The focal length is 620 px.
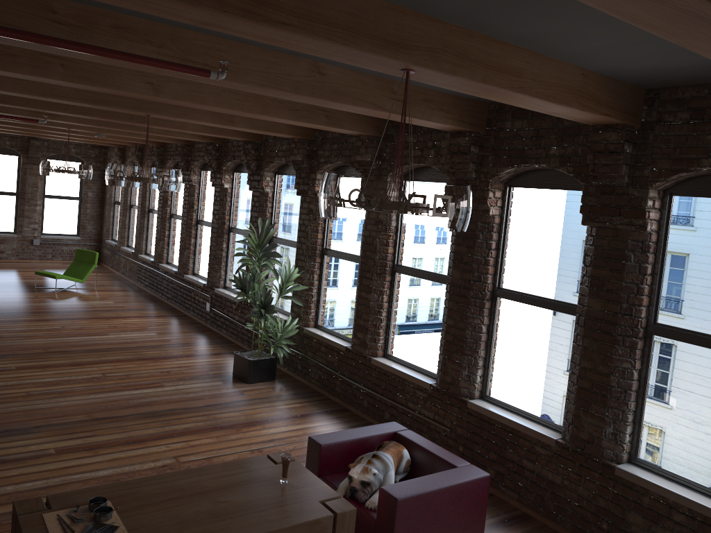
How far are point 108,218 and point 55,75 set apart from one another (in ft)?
40.5

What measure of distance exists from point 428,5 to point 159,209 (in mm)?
10881

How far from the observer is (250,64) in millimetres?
4158

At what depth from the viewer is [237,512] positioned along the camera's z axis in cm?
357

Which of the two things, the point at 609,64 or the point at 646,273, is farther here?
the point at 646,273

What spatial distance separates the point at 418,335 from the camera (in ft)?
21.2

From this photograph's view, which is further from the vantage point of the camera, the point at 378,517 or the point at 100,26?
the point at 378,517

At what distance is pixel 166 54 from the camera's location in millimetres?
3832

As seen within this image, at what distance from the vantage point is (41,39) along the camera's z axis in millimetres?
2894

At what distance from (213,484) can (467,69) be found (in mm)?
2938

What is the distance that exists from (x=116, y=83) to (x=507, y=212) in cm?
354

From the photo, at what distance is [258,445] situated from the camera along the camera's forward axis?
5849 mm

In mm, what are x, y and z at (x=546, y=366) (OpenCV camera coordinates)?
(1601, 1082, 5167)

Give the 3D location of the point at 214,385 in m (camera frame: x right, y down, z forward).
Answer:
(-1.71, 1.79, 7.48)

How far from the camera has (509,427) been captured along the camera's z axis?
5.25 m

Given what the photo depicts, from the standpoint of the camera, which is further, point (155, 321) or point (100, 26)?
point (155, 321)

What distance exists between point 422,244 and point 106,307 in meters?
7.24

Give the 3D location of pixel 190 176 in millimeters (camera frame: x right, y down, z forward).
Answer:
(-3059, -1141, 11409)

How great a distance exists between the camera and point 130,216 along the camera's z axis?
15.1 m

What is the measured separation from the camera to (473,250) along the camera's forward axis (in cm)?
565

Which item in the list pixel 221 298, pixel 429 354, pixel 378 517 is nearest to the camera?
pixel 378 517

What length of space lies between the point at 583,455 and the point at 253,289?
467cm

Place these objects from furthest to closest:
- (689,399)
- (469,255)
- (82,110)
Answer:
(82,110)
(469,255)
(689,399)
